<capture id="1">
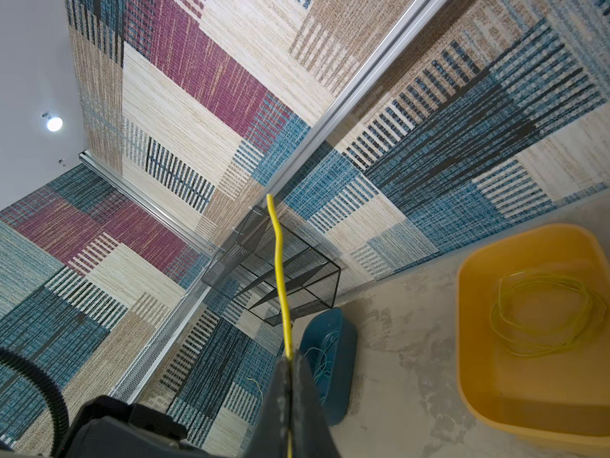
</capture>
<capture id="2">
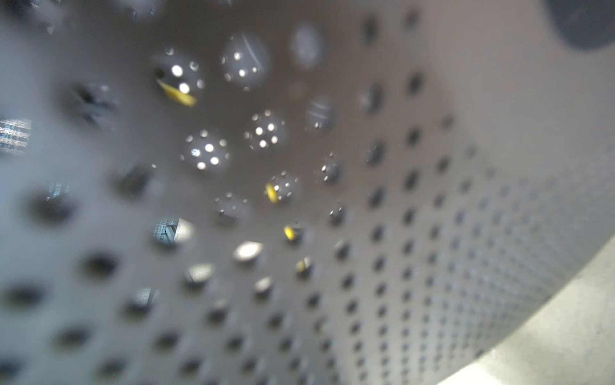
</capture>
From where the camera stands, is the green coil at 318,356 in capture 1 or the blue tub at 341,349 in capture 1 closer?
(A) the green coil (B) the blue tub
B
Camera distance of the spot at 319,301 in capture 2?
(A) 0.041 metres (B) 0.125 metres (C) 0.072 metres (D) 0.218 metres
A
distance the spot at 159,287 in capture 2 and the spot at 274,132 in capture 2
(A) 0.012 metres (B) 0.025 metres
B
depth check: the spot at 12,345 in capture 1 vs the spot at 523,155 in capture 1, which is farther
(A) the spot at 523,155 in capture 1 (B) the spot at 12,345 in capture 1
B
